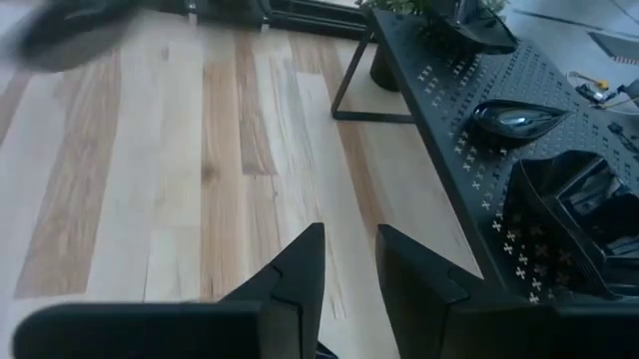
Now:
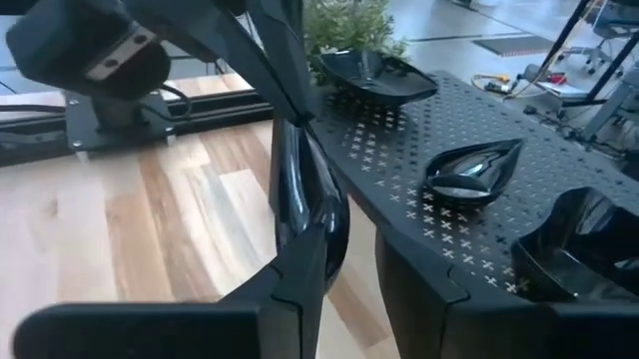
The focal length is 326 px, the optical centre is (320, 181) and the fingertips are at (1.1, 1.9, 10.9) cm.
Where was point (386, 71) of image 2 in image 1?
[477, 19]
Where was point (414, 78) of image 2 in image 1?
[498, 31]
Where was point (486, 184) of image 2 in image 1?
[520, 133]
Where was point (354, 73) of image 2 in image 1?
[449, 10]
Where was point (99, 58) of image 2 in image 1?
out of view
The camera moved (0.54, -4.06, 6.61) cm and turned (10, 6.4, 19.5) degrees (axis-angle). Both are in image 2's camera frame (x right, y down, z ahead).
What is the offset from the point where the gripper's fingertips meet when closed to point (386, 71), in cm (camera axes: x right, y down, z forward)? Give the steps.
In image 1: (477, 19)
Lens distortion: small, but the shift is too small to rely on once the turn is undone
Estimated depth ≈ 30.5 cm
Right of the camera ≈ 6.3 cm
Down from the camera ≈ -10.4 cm
Offset = (right, down, depth) − fingertips = (6.3, -10.4, 30.5) − (1.1, 1.9, 10.9) = (5.2, -12.3, 19.6) cm
Would closing now pinch that exact spot? no
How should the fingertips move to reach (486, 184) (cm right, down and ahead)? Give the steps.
In image 1: (520, 133)
Lens distortion: small
Corrected for the turn = (520, 133) rotated by (-10, -6.4, -19.5) degrees = (454, 137)
Parallax in y = 137 − 184 = -47 px
Pixels from centre = 137 − 181 = -44 px
Depth = (focal length × move down − pixels from centre × move ahead) ÷ parallax = (326 × (-4.06) − (-44) × 6.61) ÷ (-47) = (-1323.56 − (-290.84)) ÷ (-47) = -1032.72 ÷ (-47) = 22.0 cm
Right of the camera = (x − centre x) × depth ÷ focal length = (486 − 320) × 22.0 ÷ 326 = 11.2 cm
Down from the camera = (y − centre y) × depth ÷ focal length = (184 − 181) × 22.0 ÷ 326 = 0.2 cm
Offset = (right, down, depth) − fingertips = (11.2, 0.2, 22.0) − (1.1, 1.9, 10.9) = (10.1, -1.7, 11.1) cm
Would closing now pinch that exact spot? no
